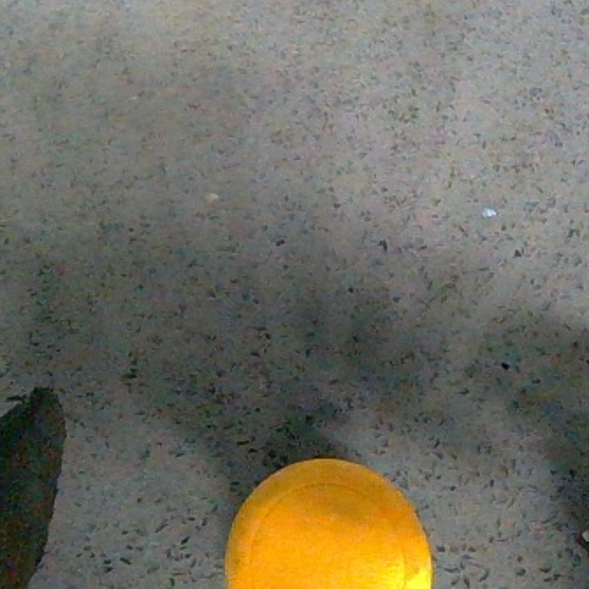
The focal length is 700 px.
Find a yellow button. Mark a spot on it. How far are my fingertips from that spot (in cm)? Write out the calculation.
Where the fingertips would meet: at (340, 416), depth ≈ 10.2 cm
Yellow button: at (329, 567), depth ≈ 12.5 cm
Forward = object depth - fingertip depth = 12.5 - 10.2 = 2.3 cm
Right of the fingertips ≈ 0.0 cm
Down from the fingertips ≈ 3.2 cm
Straight-line distance = sqrt(forward^2 + right^2 + down^2) = sqrt(2.3^2 + 0.0^2 + 3.2^2) = 3.9 cm
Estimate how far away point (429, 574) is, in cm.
12.7
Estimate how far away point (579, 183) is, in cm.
24.6
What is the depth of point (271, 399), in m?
0.217
